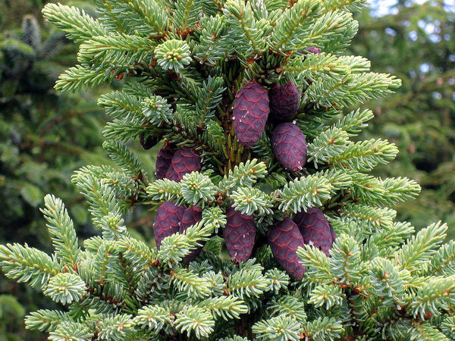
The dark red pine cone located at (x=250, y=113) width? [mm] Around 24 millimetres.
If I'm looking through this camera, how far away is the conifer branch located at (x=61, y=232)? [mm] Around 459 millimetres.
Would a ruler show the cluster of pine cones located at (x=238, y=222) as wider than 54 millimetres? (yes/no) Yes.
